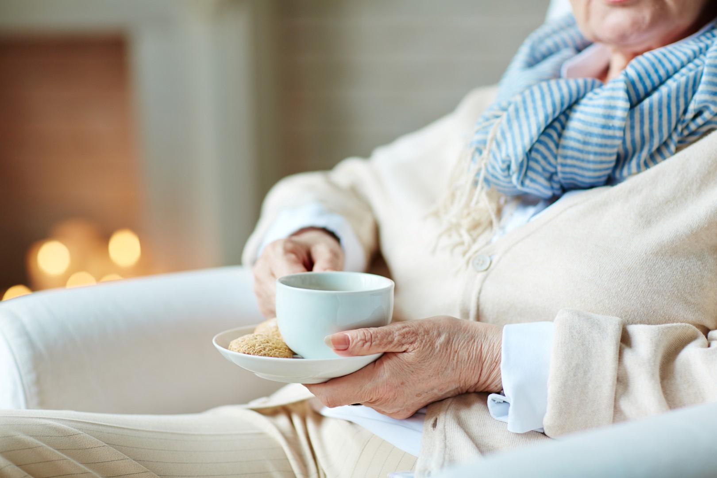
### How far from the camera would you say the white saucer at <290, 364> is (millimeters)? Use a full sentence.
From the viewpoint of this photo, the white saucer at <290, 364> is 791 millimeters away.

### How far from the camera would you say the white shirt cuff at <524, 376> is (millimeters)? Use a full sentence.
From the viewpoint of this photo, the white shirt cuff at <524, 376> is 846 millimeters away.

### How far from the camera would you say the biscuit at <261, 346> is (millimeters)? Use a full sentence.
From the viewpoint of this photo, the biscuit at <261, 346> is 838 millimeters away.

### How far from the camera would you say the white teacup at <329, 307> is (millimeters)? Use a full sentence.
From the viewpoint of this photo, the white teacup at <329, 307> is 807 millimeters away.

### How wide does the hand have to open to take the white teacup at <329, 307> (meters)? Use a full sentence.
The white teacup at <329, 307> is approximately 0.104 meters in width.

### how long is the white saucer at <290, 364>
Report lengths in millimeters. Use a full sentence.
The longest measurement of the white saucer at <290, 364> is around 139 millimeters.

